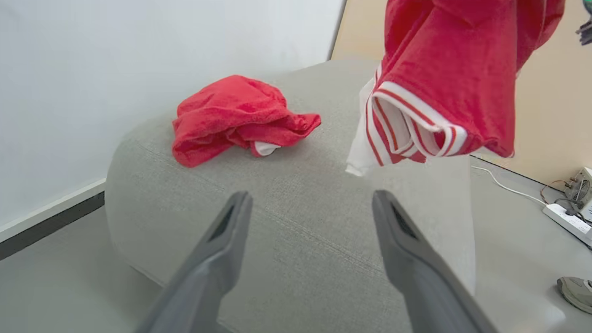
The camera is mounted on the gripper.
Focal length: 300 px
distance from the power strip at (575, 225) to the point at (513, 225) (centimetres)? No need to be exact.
Looks like 28 cm.
